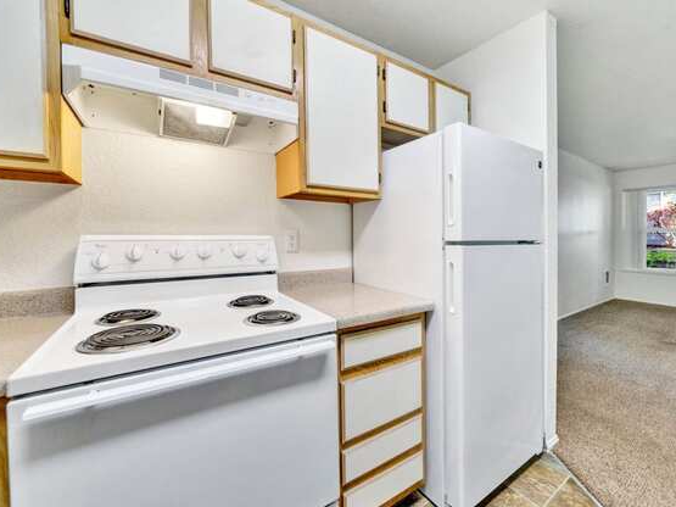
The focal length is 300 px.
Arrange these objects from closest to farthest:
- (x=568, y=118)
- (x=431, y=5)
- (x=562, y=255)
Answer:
(x=431, y=5) → (x=568, y=118) → (x=562, y=255)

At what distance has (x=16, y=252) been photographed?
1.15 metres

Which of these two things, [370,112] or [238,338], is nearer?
[238,338]

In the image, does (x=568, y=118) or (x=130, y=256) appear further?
(x=568, y=118)

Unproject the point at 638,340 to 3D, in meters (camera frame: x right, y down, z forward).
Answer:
(3.34, 0.96, 3.32)

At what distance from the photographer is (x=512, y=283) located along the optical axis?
140 cm

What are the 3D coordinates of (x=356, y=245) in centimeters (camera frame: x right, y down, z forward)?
(11, -5, 185)

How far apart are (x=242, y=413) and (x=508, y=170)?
1.42 m

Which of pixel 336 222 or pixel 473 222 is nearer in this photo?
pixel 473 222

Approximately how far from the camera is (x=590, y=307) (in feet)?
15.8

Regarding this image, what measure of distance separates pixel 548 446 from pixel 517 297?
3.04ft

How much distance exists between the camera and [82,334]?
917mm

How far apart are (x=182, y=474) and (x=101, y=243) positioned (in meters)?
0.89

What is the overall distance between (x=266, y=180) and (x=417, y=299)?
976 mm

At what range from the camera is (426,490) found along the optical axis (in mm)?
1382

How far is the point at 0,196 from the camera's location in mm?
1129

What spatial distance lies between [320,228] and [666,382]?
3.03 meters

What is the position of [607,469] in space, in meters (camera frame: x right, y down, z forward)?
(1.36, 1.09, 1.51)

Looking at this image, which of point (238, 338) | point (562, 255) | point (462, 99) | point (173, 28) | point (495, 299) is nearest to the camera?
point (238, 338)

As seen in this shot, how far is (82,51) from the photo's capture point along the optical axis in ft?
3.04

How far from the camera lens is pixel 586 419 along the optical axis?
191cm

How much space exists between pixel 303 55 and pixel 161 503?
1.63 m

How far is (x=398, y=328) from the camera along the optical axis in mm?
1244
